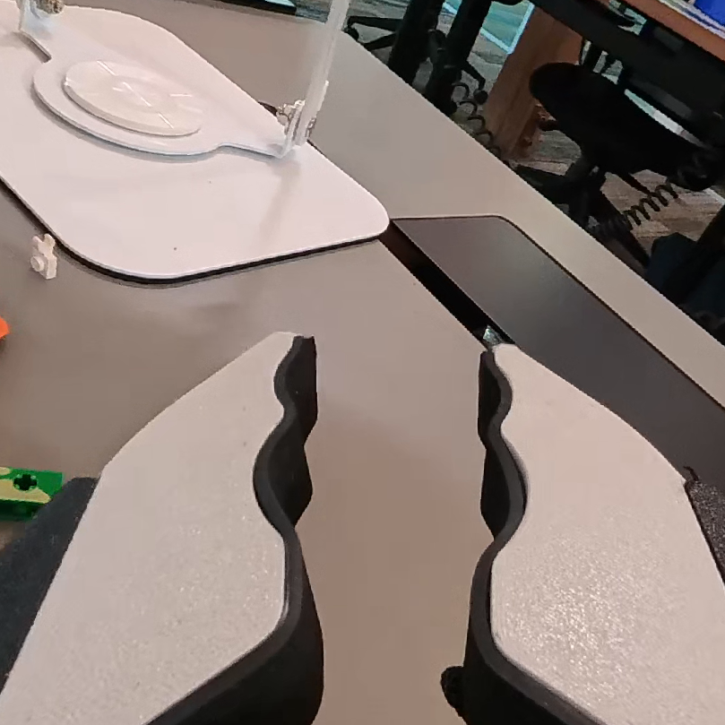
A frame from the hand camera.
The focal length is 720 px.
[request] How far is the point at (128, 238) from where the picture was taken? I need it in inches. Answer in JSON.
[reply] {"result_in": 10.8}
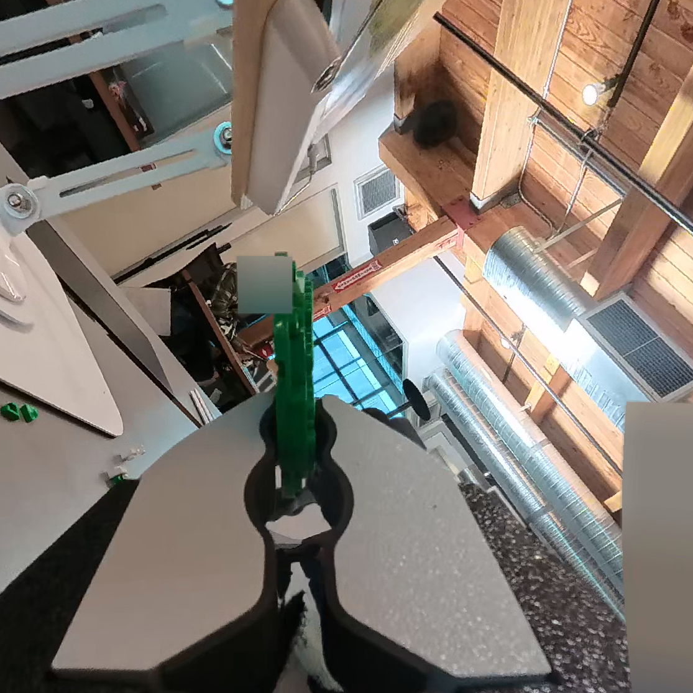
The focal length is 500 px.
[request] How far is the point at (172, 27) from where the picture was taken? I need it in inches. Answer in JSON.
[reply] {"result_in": 7.6}
